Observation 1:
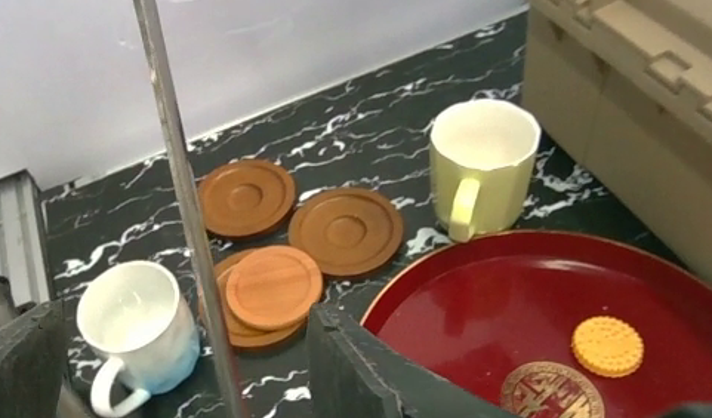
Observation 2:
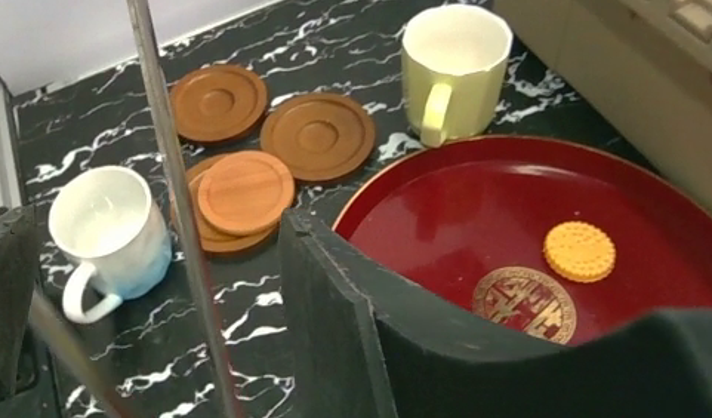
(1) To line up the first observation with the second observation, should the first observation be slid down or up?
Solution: Up.
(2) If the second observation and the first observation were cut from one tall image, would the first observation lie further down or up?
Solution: Up.
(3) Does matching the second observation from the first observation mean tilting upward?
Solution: No.
